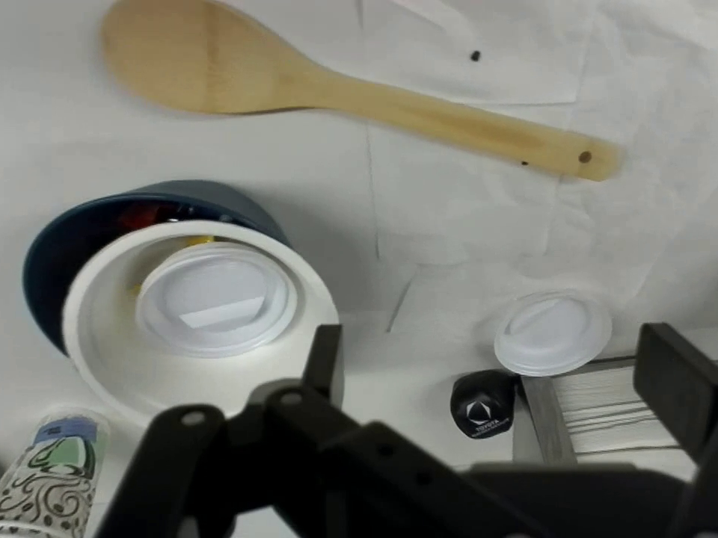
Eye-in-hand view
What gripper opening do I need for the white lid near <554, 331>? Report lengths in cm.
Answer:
Roughly 9.7 cm.
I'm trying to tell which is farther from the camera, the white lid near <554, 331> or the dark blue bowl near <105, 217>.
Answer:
The white lid.
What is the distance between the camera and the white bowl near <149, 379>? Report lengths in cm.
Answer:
Roughly 35.2 cm.
